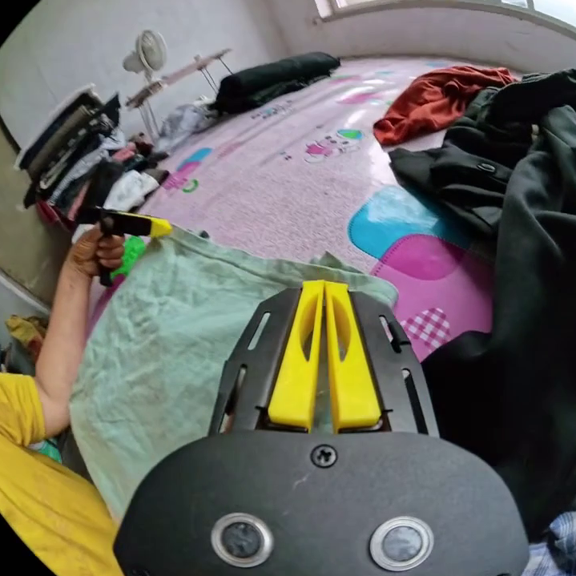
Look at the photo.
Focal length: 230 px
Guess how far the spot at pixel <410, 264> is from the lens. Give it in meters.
Maybe 0.242 m.

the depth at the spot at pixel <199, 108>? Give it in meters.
I'd say 1.091 m.

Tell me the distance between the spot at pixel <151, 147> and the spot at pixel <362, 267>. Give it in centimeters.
About 159.9 cm.

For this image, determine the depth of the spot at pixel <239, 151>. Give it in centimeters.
59.6 cm, roughly.

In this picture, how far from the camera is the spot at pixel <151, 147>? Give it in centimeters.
It's 116.4 cm away.

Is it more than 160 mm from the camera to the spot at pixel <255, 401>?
no

